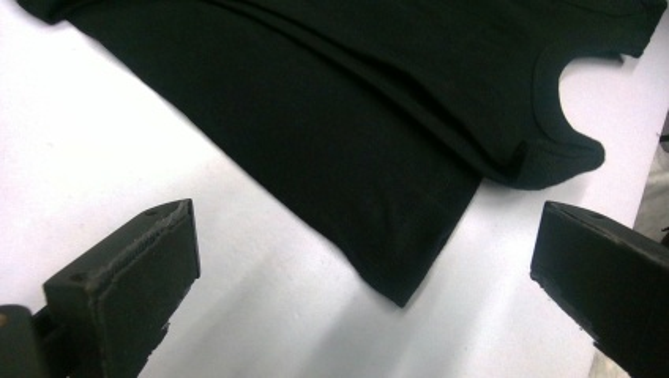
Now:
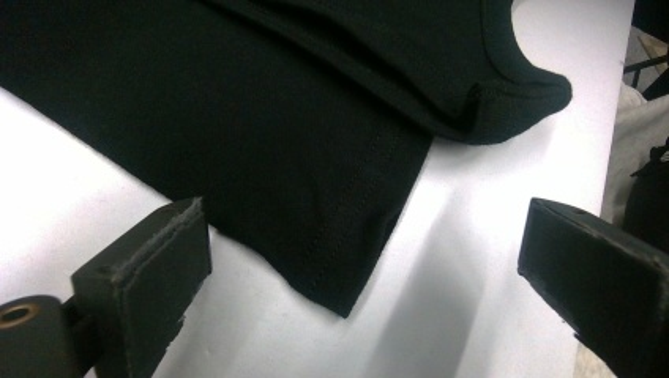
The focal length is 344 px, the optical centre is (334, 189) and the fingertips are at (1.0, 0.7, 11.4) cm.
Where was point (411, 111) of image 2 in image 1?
[467, 155]
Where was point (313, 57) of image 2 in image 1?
[392, 103]
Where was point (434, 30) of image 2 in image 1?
[492, 92]
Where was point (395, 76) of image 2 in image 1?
[456, 126]
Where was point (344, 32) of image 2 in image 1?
[419, 86]
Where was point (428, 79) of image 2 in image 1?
[483, 131]
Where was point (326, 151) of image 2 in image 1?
[396, 178]
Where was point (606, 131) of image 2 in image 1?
[636, 192]
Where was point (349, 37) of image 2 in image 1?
[423, 90]
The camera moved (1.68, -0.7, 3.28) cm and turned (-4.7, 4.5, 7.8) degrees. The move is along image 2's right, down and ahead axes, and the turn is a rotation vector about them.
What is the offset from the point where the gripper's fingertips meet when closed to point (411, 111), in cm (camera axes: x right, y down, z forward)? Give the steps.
Same point in image 1: (467, 155)
Lens distortion: small
Corrected for the turn = (467, 155) rotated by (4.7, -4.5, -7.8) degrees = (431, 112)
Disparity in x = 431 - 411 = 20 px
Pixels from centre = 431 - 334 = 97 px
Depth = (focal length × move right - pixels from centre × move ahead) / disparity = (344 × 1.68 - 97 × 3.28) / 20 = (577.92 - 318.16) / 20 = 259.76 / 20 = 13.0 cm
Right of the camera = (x - centre x) × depth / focal length = (411 - 334) × 13.0 / 344 = 2.9 cm
Down from the camera = (y - centre y) × depth / focal length = (111 - 189) × 13.0 / 344 = -2.9 cm
From the fingertips = (right, down, depth) - fingertips = (2.9, -2.9, 13.0) - (1.0, 0.7, 11.4) = (1.9, -3.6, 1.6) cm
If I closed now, would that point be between the fingertips? no
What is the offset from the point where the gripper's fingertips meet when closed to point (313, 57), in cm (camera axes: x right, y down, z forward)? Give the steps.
Same point in image 1: (392, 103)
Lens distortion: small
Corrected for the turn = (392, 103) rotated by (4.7, -4.5, -7.8) degrees = (351, 68)
Disparity in x = 351 - 313 = 38 px
Pixels from centre = 351 - 334 = 17 px
Depth = (focal length × move right - pixels from centre × move ahead) / disparity = (344 × 1.68 - 17 × 3.28) / 38 = (577.92 - 55.76) / 38 = 522.16 / 38 = 13.7 cm
Right of the camera = (x - centre x) × depth / focal length = (313 - 334) × 13.7 / 344 = -0.8 cm
Down from the camera = (y - centre y) × depth / focal length = (57 - 189) × 13.7 / 344 = -5.3 cm
From the fingertips = (right, down, depth) - fingertips = (-0.8, -5.3, 13.7) - (1.0, 0.7, 11.4) = (-1.8, -6.0, 2.3) cm
If I closed now, would that point be between the fingertips? no
